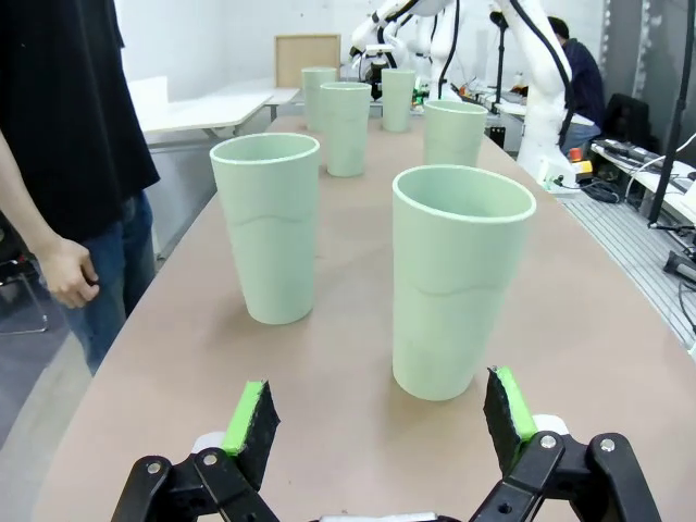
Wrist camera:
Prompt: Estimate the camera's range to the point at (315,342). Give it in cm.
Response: 34.4 centimeters

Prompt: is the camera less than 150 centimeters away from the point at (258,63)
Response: no

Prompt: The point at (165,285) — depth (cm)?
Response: 41.2 centimeters

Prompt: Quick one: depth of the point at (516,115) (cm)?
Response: 198.2 centimeters

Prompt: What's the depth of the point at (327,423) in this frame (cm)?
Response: 27.2 centimeters

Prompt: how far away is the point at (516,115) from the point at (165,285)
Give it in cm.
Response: 213.6 centimeters

